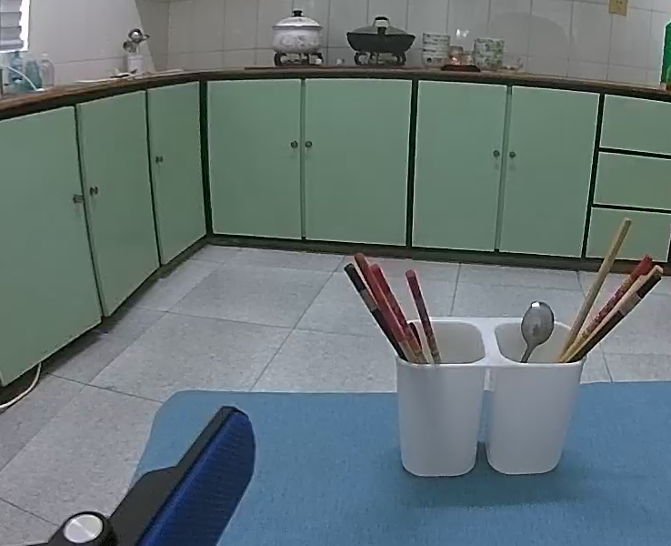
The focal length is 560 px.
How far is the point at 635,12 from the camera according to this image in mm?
2122

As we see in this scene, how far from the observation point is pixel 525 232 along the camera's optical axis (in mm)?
2153

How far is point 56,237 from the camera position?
1523 mm

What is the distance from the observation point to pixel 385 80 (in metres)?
2.081

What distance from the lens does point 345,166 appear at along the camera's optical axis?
7.427ft

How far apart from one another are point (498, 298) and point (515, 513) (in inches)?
63.22

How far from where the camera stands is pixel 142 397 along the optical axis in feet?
4.747

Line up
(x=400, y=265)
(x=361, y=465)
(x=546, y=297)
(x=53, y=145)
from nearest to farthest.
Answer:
(x=361, y=465)
(x=53, y=145)
(x=546, y=297)
(x=400, y=265)

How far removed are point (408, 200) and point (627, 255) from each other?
0.939 metres

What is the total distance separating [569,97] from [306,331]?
1.288 metres

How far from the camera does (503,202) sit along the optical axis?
2.132 m

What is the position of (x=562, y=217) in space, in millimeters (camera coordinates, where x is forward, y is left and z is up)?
(2083, -897, 223)

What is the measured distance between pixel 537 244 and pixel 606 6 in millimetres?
1202

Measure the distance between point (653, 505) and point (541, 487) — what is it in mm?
99

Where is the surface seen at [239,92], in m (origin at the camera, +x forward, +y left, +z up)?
(2.268, 0.432, 0.747)

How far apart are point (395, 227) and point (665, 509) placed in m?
1.967

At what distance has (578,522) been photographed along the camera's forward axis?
38.4 cm

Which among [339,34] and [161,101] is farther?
[339,34]

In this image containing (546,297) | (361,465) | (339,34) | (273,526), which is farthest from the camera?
(339,34)

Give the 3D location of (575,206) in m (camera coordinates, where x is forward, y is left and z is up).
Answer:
(2.052, -0.945, 0.265)

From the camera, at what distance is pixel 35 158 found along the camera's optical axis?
1398 millimetres

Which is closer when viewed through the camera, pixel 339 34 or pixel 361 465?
pixel 361 465

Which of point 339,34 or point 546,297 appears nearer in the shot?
point 546,297
